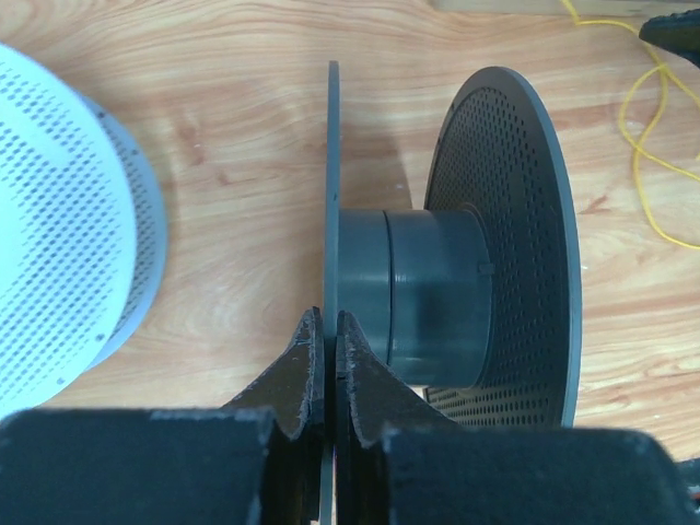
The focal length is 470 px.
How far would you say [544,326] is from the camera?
0.143 meters

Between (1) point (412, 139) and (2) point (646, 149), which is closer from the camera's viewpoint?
(1) point (412, 139)

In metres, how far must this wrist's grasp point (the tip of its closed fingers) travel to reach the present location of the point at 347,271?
0.037

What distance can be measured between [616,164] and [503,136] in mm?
212

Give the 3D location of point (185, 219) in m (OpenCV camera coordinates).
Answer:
(-0.107, -0.028, 0.303)

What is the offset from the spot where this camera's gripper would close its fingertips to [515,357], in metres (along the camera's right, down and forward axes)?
(0.061, 0.013, 0.009)

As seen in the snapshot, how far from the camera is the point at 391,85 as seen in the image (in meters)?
0.315

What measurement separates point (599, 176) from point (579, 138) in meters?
0.031

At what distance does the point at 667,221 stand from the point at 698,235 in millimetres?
27

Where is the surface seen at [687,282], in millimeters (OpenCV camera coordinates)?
(249, 15, 354)

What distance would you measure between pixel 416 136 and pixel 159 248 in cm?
18.4

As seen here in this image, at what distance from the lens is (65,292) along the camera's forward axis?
0.233 meters

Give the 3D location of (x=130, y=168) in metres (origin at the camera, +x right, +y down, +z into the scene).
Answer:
(-0.137, -0.058, 0.290)

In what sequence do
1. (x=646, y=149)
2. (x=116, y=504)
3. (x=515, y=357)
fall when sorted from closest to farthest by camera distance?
1. (x=116, y=504)
2. (x=515, y=357)
3. (x=646, y=149)

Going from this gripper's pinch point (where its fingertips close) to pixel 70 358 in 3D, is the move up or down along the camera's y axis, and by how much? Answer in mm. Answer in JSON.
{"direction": "down", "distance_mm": 30}

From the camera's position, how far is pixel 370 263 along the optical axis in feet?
0.597

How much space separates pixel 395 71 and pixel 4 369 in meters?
0.285

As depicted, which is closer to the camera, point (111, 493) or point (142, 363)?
point (111, 493)

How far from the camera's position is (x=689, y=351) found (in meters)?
0.358

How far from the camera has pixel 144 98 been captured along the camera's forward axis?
29.4 centimetres

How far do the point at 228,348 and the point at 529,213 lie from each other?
222 mm

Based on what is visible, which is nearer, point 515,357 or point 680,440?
point 515,357

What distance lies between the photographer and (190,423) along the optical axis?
34 millimetres

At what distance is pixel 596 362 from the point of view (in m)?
0.348

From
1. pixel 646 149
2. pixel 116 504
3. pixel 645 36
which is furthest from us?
pixel 646 149

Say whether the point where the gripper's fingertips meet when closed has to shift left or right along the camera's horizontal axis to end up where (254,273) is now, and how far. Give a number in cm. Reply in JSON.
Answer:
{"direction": "left", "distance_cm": 5.7}

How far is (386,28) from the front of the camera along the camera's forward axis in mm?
312
